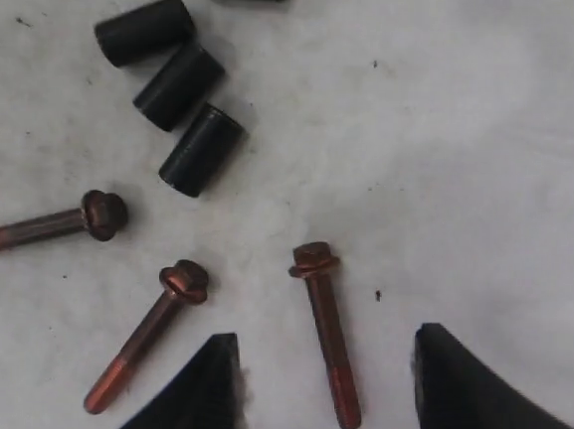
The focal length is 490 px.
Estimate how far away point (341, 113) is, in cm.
19.3
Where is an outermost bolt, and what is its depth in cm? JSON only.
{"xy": [320, 299], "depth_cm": 18.7}
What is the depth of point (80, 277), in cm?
20.0
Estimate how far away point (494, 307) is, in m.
0.193
